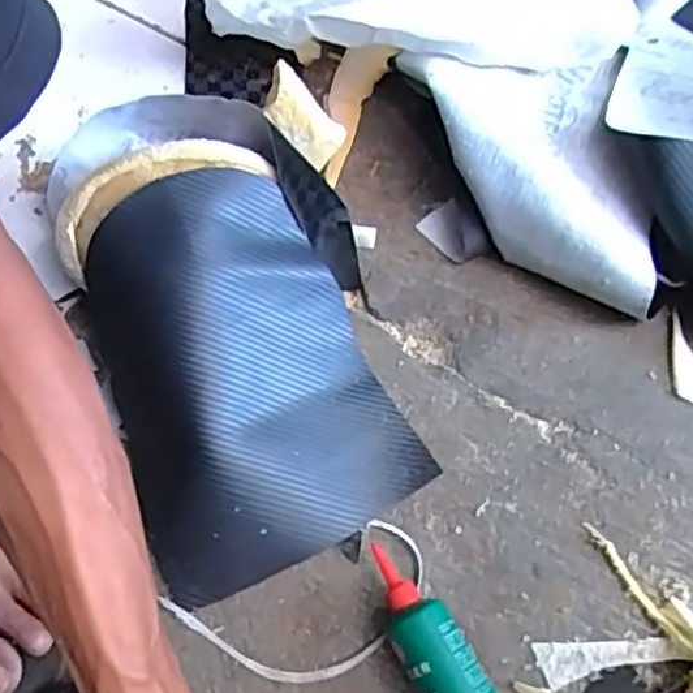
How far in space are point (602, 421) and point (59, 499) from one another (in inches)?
15.13

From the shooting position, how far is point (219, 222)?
1.747ft

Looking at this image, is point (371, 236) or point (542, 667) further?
point (371, 236)

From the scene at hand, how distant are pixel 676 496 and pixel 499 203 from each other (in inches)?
9.36

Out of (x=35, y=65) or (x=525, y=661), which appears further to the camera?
(x=525, y=661)

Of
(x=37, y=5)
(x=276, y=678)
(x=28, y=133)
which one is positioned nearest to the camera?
(x=37, y=5)

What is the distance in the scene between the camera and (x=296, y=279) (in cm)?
55.9

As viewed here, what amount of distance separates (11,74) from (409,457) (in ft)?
1.22

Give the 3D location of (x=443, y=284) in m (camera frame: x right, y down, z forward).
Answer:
(0.075, -0.049, 0.618)

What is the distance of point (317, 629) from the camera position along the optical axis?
1.713 feet

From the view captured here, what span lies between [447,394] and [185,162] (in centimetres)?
25.2

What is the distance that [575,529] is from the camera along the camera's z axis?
54.9 cm

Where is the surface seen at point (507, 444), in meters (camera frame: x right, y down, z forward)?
(0.113, 0.070, 0.571)

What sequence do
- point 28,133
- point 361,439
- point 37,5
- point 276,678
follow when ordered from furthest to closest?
point 28,133
point 361,439
point 276,678
point 37,5

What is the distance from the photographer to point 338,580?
533 millimetres

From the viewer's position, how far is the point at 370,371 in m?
0.58

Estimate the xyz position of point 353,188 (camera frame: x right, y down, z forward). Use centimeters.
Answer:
(0.5, -13.2, 64.7)

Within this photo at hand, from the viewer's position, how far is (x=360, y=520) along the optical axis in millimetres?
543

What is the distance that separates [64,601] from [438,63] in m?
0.47

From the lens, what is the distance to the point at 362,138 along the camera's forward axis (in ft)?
2.21

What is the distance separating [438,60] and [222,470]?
13.86 inches

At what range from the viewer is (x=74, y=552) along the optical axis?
1.172ft
